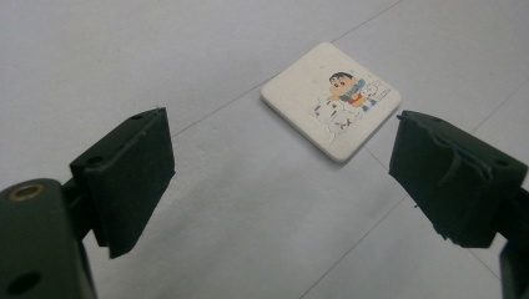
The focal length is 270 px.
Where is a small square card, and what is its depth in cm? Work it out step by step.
Position in the image: (334, 101)
Edge pixels: (293, 65), (372, 131)
Size in the image = √((372 − 293)² + (131 − 65)²) = 103 px
Actual size ≈ 5.6 cm
Depth = focal length × actual size ÷ size in the image = 270 × 5.6 ÷ 103 = 14.7 cm
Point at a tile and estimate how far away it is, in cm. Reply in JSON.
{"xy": [408, 264], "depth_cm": 11.4}
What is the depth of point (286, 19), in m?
0.18
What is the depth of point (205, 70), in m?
0.15
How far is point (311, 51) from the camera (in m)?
0.16
